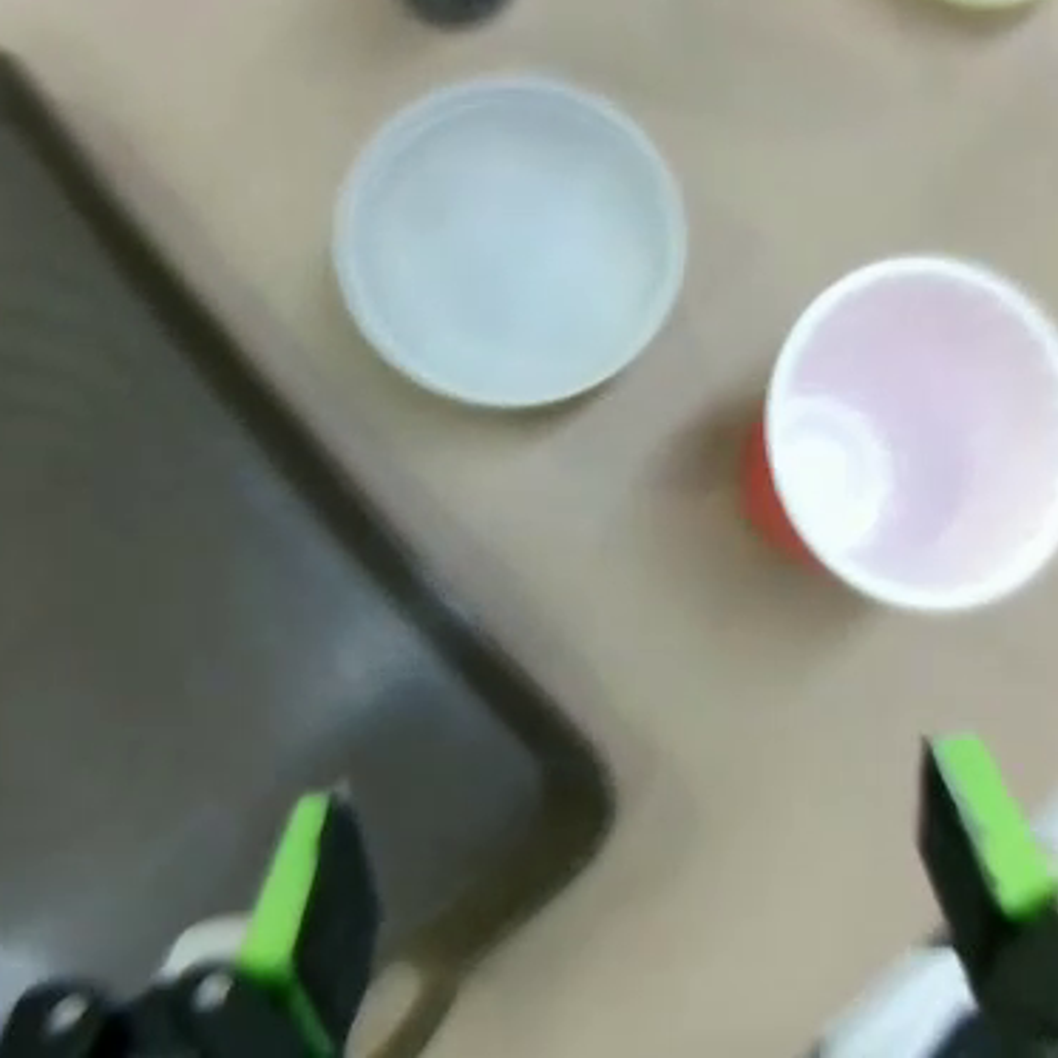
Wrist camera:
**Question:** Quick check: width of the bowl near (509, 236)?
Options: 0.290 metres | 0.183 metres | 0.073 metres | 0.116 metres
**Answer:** 0.116 metres

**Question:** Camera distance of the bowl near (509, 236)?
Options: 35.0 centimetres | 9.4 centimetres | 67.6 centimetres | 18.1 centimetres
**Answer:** 35.0 centimetres

